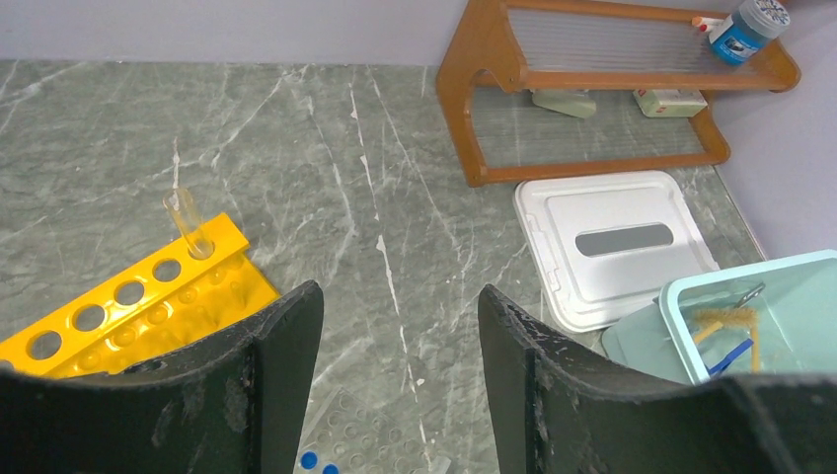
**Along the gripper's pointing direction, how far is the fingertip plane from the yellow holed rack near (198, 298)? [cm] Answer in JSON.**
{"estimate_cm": 13.9}

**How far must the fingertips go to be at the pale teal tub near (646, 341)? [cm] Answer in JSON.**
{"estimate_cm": 40.2}

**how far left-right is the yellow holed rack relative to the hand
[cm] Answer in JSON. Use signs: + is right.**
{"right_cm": -21.4}

